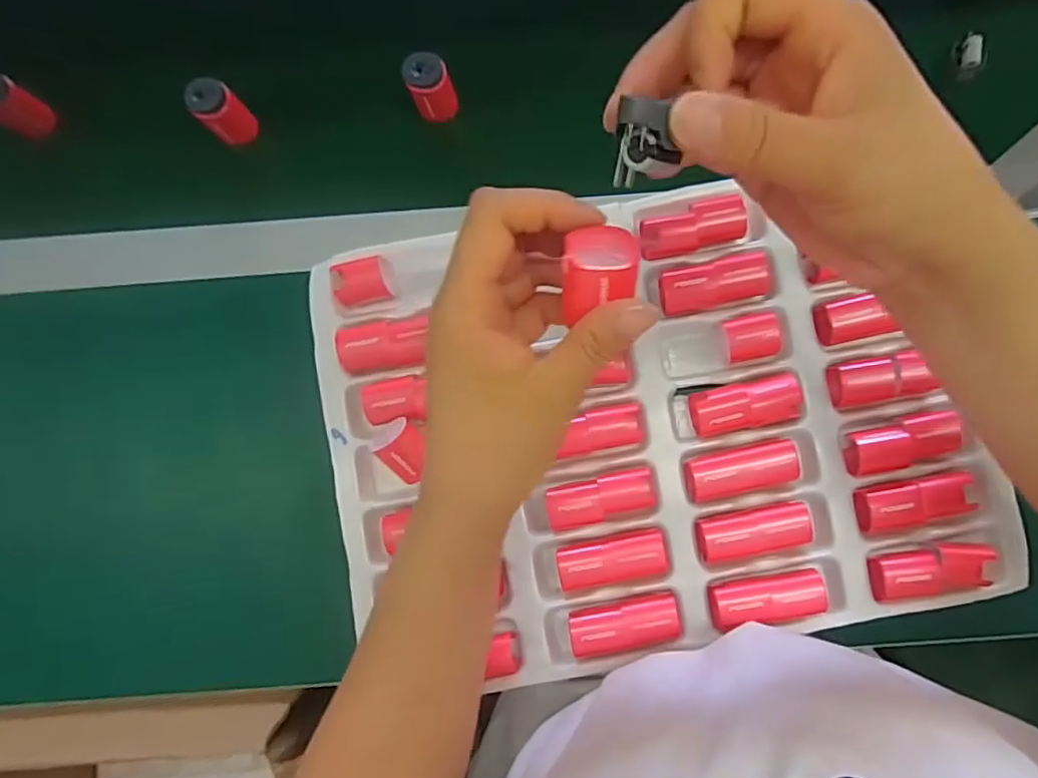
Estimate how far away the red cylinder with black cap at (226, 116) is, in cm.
45.0
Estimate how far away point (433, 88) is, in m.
0.432
